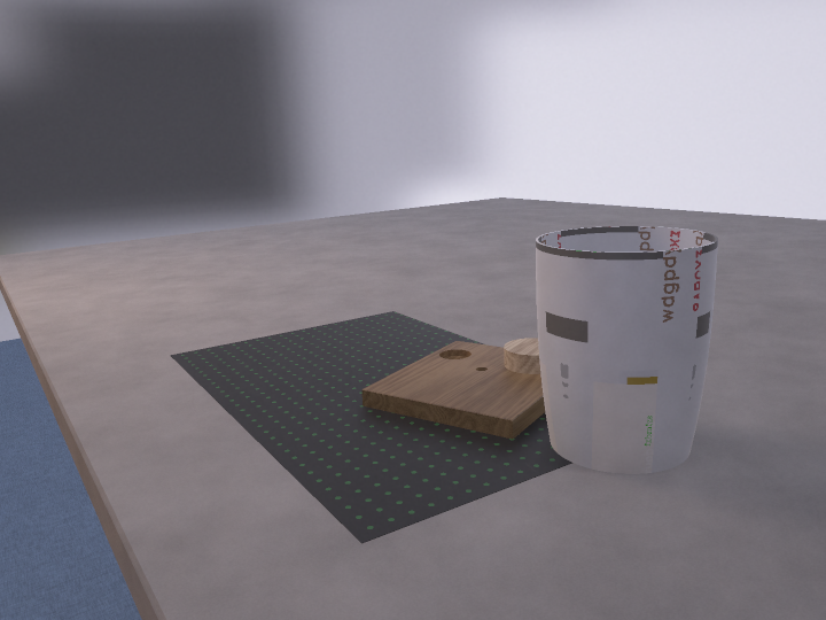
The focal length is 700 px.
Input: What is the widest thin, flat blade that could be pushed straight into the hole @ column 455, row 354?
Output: approximately 2 centimeters
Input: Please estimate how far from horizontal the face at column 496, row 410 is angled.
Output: approximately 1°
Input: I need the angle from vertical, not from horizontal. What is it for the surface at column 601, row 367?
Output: approximately 3°
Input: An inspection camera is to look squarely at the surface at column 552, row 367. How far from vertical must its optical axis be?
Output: approximately 86°
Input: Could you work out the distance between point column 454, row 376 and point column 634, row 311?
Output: approximately 16 centimeters
